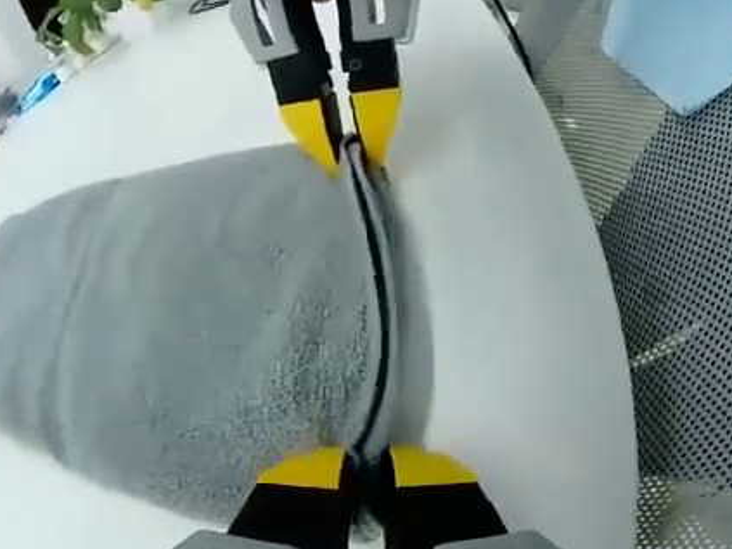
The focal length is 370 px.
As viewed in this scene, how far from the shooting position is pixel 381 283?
0.148 m

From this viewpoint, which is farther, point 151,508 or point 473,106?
point 473,106

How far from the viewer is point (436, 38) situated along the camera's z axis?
0.861ft

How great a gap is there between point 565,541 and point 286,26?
0.769 feet

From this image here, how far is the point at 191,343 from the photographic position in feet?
0.497

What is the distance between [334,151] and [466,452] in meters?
0.145

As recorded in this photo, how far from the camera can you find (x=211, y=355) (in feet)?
0.482

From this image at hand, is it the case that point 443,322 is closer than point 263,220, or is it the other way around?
point 443,322

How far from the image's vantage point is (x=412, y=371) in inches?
5.33

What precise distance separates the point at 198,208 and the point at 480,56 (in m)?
0.230

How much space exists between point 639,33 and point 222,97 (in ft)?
0.981

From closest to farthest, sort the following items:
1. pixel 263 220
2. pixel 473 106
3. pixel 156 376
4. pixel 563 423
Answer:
pixel 563 423
pixel 156 376
pixel 263 220
pixel 473 106

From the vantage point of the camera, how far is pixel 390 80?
143mm

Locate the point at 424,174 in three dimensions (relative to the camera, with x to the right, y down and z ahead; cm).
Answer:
(3.0, -5.2, 18.3)

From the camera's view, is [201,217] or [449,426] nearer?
[449,426]

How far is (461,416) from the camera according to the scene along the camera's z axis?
12.4 cm

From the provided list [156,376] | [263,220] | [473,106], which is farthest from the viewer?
[473,106]

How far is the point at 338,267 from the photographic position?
157 millimetres

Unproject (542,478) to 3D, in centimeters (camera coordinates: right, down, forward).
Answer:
(6.3, 7.3, 10.6)

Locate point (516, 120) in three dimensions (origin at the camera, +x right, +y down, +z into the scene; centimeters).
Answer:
(9.0, -9.4, 19.5)

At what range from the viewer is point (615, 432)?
0.108 m

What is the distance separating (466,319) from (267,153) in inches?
5.77

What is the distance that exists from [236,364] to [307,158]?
0.115 meters
